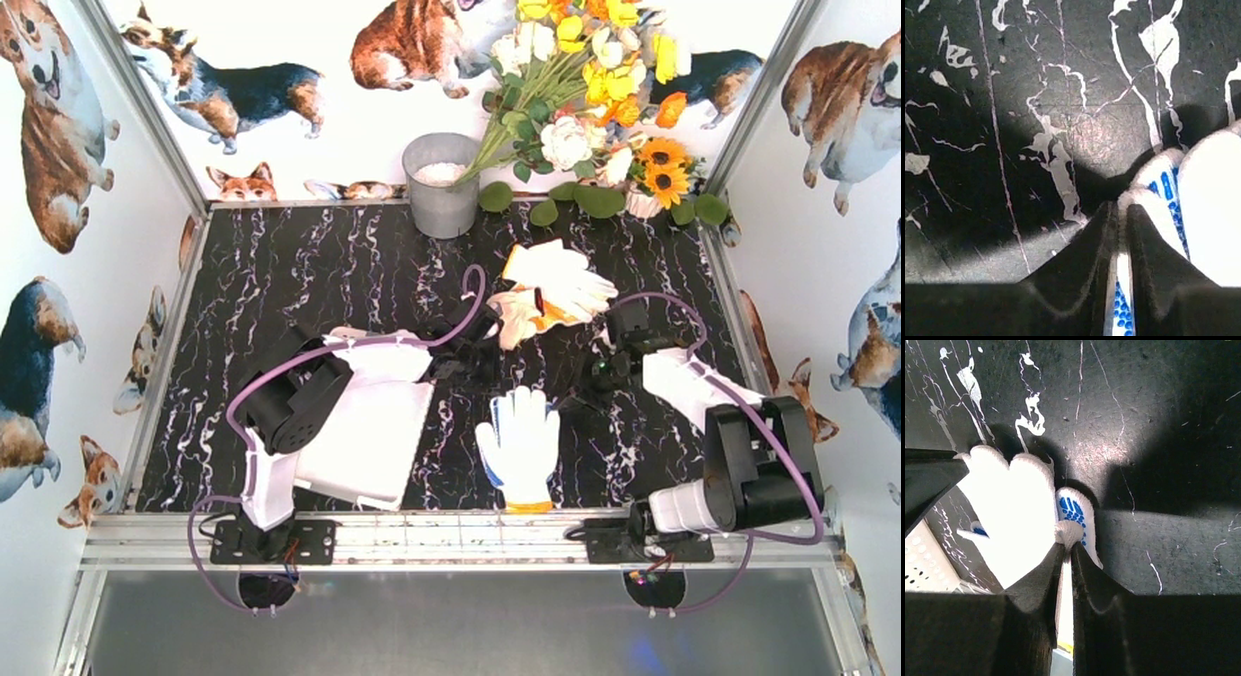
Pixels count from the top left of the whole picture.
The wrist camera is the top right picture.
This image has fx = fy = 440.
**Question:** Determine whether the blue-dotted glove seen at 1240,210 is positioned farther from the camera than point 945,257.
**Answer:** yes

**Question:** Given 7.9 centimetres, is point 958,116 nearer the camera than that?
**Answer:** no

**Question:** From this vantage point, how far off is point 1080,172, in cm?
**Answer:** 14 centimetres

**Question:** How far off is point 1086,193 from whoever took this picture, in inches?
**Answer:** 6 inches

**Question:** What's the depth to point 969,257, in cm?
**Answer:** 14 centimetres

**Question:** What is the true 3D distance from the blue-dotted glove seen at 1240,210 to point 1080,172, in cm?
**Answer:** 6 centimetres

